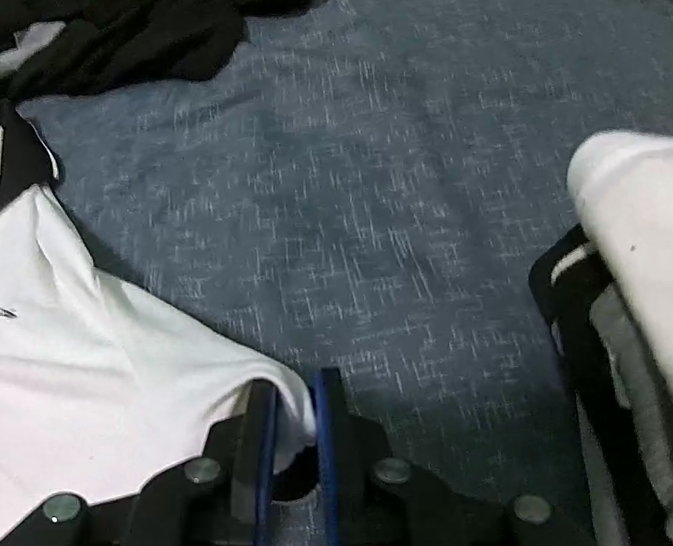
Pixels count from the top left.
Depth comparison of the spot at (x=413, y=493) and the spot at (x=466, y=130): the farther is the spot at (x=466, y=130).
Depth comparison of the spot at (x=640, y=475) and the spot at (x=527, y=176): the farther is the spot at (x=527, y=176).
In the real scene, the spot at (x=337, y=285) and the spot at (x=527, y=176) are separated by 0.14 m, point to point.
The estimated depth of the spot at (x=500, y=274) from the camera is 0.24 m.
